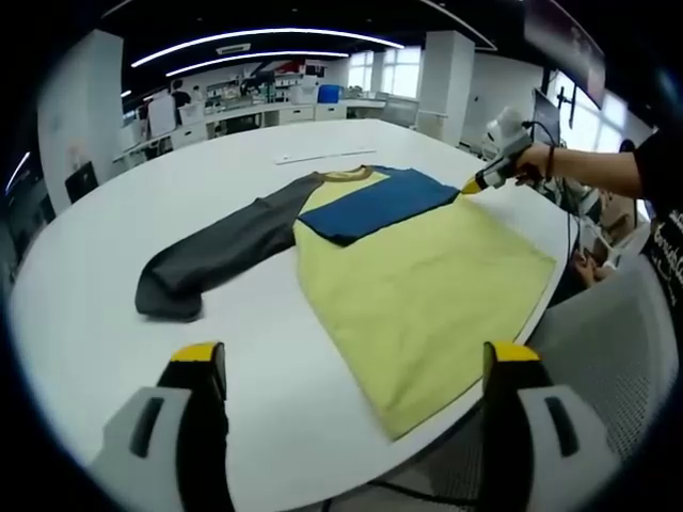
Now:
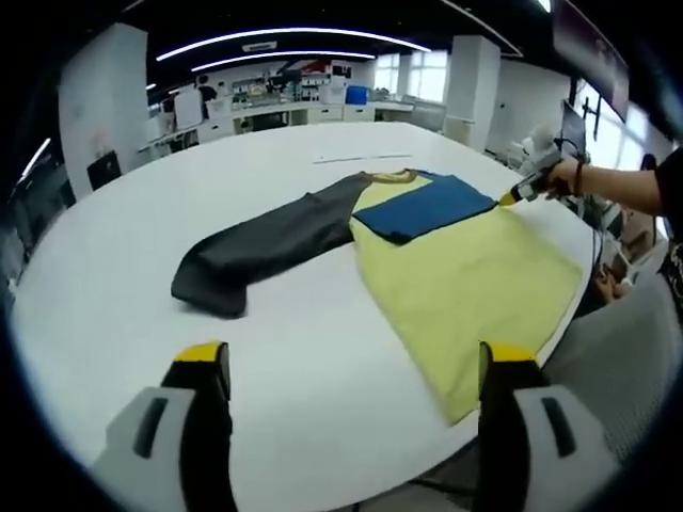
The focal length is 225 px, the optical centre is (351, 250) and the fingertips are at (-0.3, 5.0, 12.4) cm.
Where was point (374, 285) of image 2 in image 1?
[312, 290]
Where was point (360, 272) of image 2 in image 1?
[299, 278]
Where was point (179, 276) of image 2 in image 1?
[140, 288]
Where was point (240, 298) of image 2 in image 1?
[195, 306]
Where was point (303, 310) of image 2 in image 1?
[248, 317]
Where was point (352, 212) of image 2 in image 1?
[298, 215]
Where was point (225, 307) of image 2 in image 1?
[182, 315]
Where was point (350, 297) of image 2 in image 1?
[290, 304]
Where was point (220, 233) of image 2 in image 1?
[171, 246]
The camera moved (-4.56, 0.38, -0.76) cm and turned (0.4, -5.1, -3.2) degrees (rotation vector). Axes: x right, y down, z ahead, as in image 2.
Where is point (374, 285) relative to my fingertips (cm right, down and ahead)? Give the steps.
In image 1: (312, 290)
Lens distortion: small
Corrected for the turn = (312, 290) rotated by (-0.4, 5.1, 3.2) degrees = (330, 289)
Shift in x = 330 - 374 = -44 px
Pixels from centre = 330 - 351 = -21 px
Depth = (focal length * move right - pixels from centre * move ahead) / shift = (225 * (-4.56) - (-21) * (-0.76)) / (-44) = (-1026 - 15.96) / (-44) = -1041.96 / (-44) = 23.7 cm
Right of the camera = (x - centre x) * depth / focal length = (374 - 351) * 23.7 / 225 = 2.4 cm
Down from the camera = (y - centre y) * depth / focal length = (285 - 250) * 23.7 / 225 = 3.7 cm
From the fingertips = (right, down, depth) - fingertips = (2.4, 3.7, 23.7) - (-0.3, 5.0, 12.4) = (2.7, -1.3, 11.3) cm
Is that point where the fingertips would close? no
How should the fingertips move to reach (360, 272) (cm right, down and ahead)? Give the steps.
In image 1: (299, 278)
Lens distortion: small
Corrected for the turn = (299, 278) rotated by (-0.4, 5.1, 3.2) degrees = (318, 277)
Shift in x = 318 - 360 = -42 px
Pixels from centre = 318 - 351 = -33 px
Depth = (focal length * move right - pixels from centre * move ahead) / shift = (225 * (-4.56) - (-33) * (-0.76)) / (-42) = (-1026 - 25.08) / (-42) = -1051.08 / (-42) = 25.0 cm
Right of the camera = (x - centre x) * depth / focal length = (360 - 351) * 25.0 / 225 = 1.0 cm
Down from the camera = (y - centre y) * depth / focal length = (272 - 250) * 25.0 / 225 = 2.4 cm
From the fingertips = (right, down, depth) - fingertips = (1.0, 2.4, 25.0) - (-0.3, 5.0, 12.4) = (1.3, -2.6, 12.6) cm
Is that point where the fingertips would close? no
